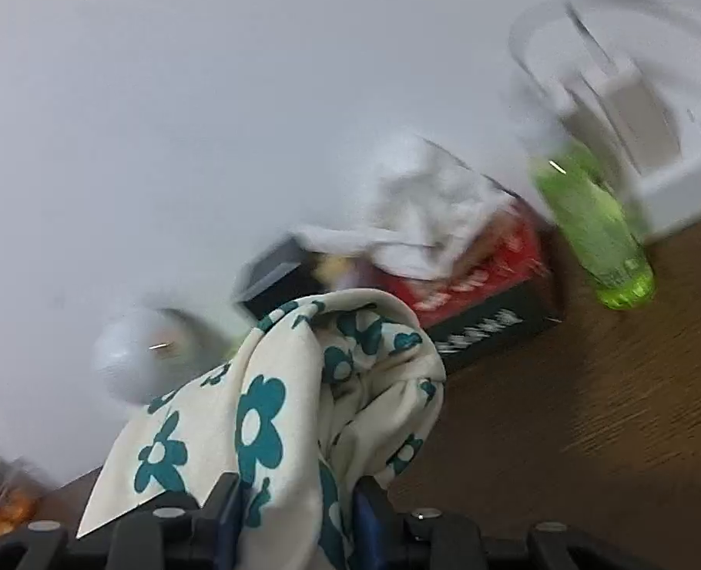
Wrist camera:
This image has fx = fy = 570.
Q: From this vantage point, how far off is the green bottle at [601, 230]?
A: 271 millimetres.
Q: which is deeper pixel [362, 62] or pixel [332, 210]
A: Pixel [332, 210].
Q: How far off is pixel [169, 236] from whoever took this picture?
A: 433 millimetres.
